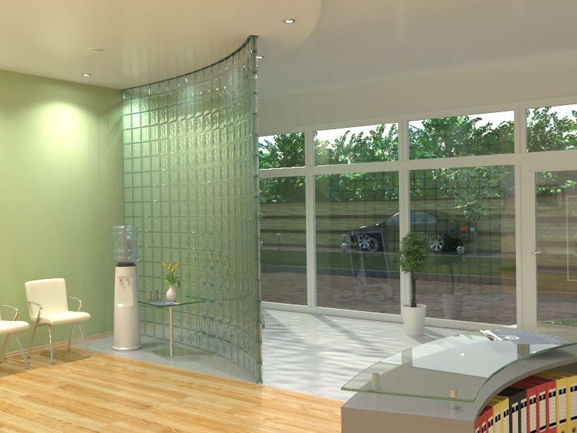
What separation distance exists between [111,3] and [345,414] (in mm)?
4157

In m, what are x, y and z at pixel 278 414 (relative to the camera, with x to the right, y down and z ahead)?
(-0.08, 1.62, 5.17)

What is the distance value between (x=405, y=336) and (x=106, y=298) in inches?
157

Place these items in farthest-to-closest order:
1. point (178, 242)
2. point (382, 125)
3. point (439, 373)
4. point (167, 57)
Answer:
point (382, 125) > point (178, 242) > point (167, 57) > point (439, 373)

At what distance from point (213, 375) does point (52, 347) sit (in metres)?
1.98

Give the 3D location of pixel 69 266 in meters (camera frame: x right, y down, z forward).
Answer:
(-2.78, 0.64, 7.99)

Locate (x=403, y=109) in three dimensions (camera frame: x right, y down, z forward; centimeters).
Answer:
(163, -151, 891)

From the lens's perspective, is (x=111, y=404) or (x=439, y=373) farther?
(x=111, y=404)

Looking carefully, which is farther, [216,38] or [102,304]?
[102,304]

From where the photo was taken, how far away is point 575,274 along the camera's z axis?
7.74m

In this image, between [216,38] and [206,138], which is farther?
[206,138]

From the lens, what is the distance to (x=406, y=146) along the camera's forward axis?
9016 millimetres

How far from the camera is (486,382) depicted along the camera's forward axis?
2013mm

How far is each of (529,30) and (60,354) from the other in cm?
637

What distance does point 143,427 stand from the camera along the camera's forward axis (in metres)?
4.90

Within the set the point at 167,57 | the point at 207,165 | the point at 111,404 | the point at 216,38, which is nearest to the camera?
the point at 111,404

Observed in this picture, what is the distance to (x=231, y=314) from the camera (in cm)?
696

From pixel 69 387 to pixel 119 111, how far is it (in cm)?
403

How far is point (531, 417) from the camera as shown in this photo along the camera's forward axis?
7.90ft

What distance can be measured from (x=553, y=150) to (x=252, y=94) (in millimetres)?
4091

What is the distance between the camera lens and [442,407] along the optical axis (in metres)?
1.93

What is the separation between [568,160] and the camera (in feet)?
25.4

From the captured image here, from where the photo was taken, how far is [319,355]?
7170 millimetres
